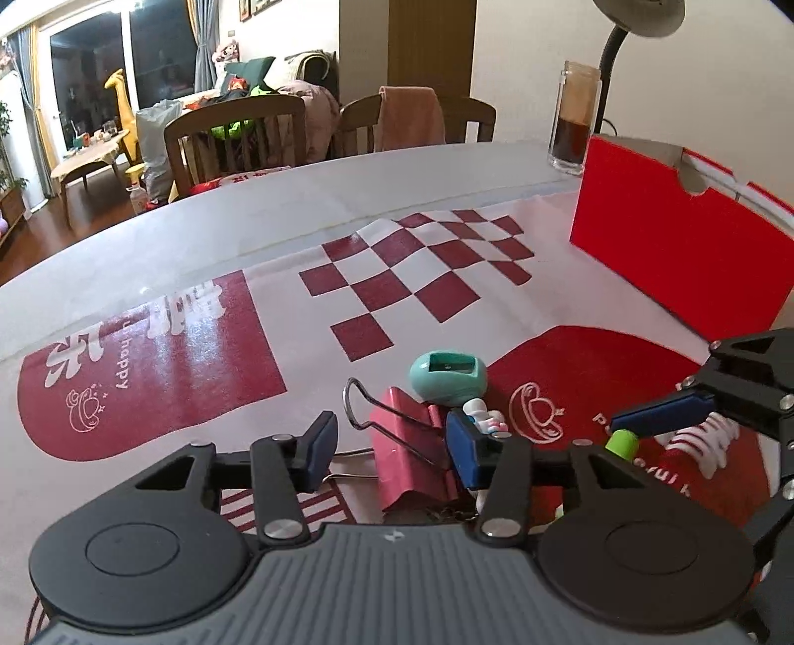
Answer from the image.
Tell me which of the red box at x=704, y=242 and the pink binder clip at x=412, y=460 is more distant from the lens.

red box

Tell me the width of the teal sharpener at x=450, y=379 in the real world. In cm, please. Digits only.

4

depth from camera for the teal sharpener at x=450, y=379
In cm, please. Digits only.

17

